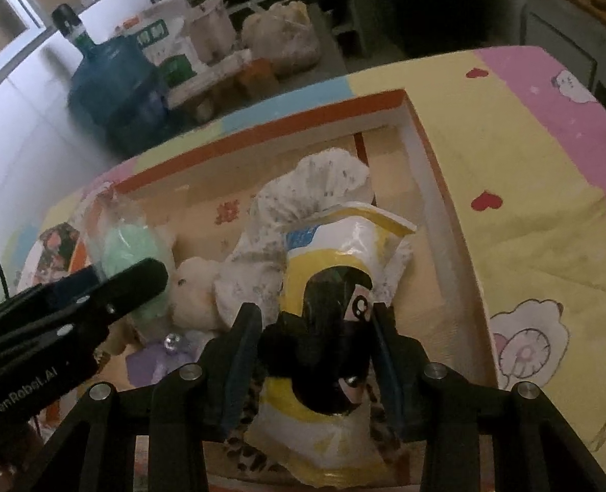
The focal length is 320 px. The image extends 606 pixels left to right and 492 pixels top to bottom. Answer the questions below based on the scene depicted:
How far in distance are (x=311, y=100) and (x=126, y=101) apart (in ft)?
2.566

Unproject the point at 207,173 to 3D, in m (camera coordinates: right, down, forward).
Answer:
(-0.079, -0.059, 0.246)

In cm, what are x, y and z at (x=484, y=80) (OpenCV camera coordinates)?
(15.3, -13.8, 20.7)

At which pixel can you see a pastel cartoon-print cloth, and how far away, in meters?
(553, 213), 0.139 meters

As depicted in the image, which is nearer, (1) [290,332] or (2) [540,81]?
(1) [290,332]

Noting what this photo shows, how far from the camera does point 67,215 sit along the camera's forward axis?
35.5 cm

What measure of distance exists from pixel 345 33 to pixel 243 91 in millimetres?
1211

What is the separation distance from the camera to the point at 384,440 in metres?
0.103

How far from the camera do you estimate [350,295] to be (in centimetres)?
10.3

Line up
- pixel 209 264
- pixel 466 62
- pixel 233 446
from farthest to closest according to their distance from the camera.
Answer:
pixel 466 62
pixel 209 264
pixel 233 446

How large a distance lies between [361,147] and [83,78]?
927 mm

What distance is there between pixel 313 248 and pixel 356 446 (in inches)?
2.79

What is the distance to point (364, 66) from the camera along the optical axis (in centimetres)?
155.6

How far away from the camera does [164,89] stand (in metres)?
0.837

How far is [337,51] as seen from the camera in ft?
2.676

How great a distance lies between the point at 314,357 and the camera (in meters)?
0.098

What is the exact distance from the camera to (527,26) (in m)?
0.583

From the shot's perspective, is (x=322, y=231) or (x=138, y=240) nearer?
(x=322, y=231)
